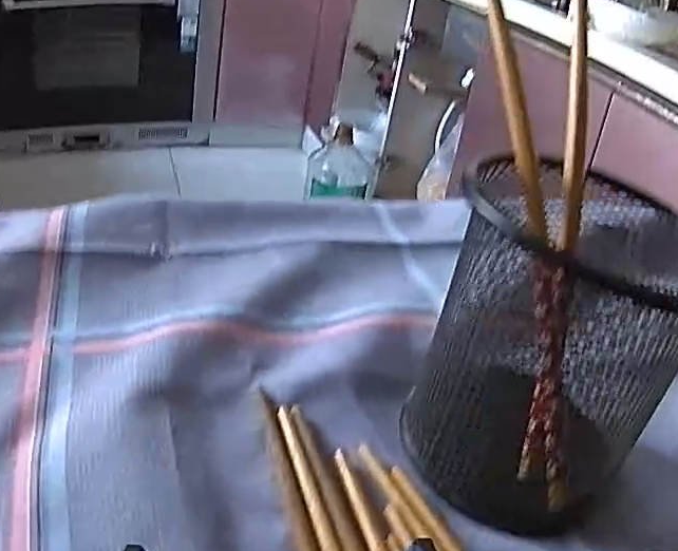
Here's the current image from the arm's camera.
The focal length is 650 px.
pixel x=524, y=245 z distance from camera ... 6 in.
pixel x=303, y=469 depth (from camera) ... 8 in.
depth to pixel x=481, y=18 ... 53 in.
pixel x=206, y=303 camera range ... 11 in.
